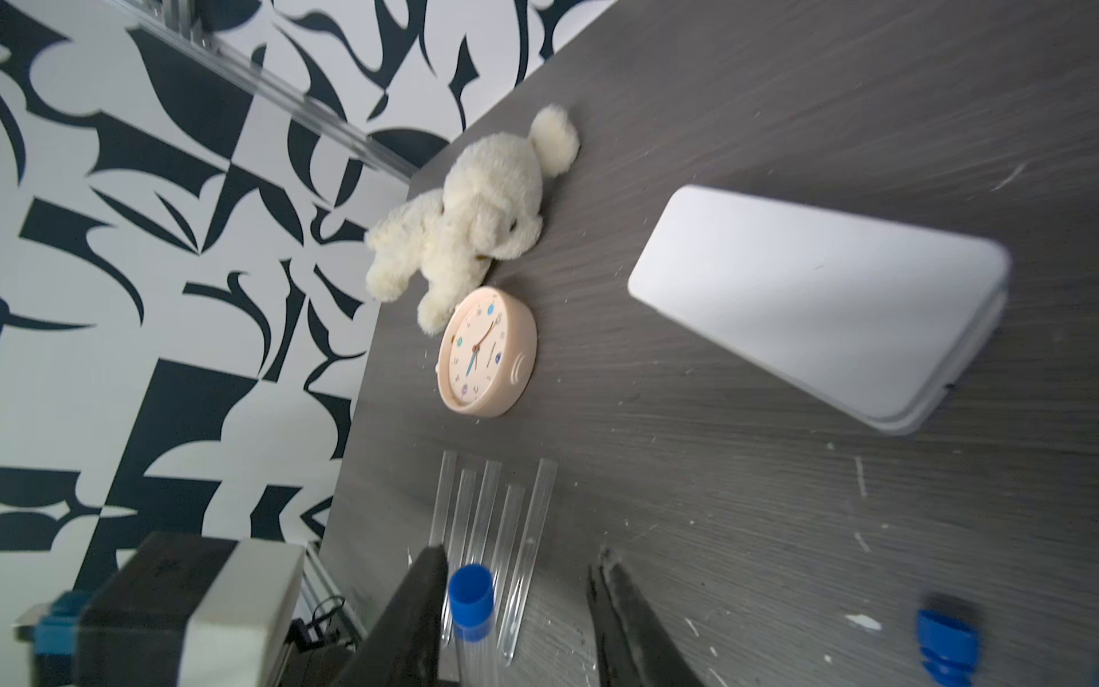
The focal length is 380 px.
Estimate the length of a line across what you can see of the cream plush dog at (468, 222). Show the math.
Real size ≈ 27.6 cm
Edges: (384, 301), (572, 126)
Apparent size = √((572 - 384)² + (301 - 126)²) = 257 px
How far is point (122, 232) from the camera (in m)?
0.561
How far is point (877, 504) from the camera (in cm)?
17.5
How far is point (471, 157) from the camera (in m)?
0.352
